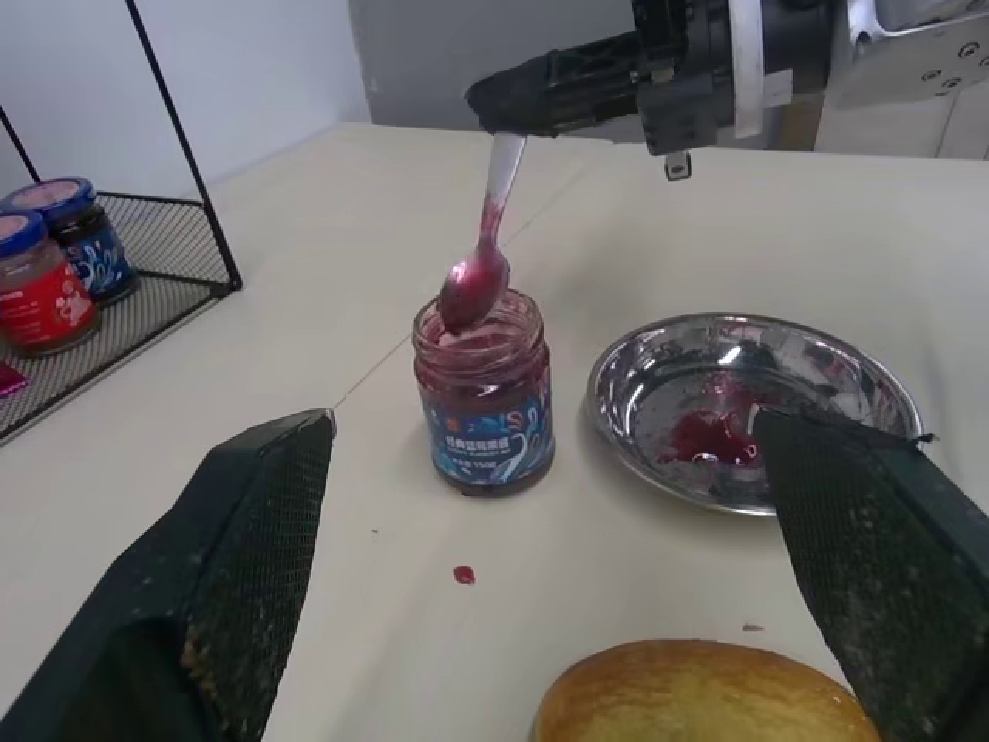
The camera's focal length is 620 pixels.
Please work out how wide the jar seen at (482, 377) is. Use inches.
2.1 inches.
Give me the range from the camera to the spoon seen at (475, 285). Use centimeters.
24.0 centimeters.
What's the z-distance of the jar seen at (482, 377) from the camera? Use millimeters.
236 millimeters.
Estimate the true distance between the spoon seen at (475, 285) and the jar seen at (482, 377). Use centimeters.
3.6 centimeters.
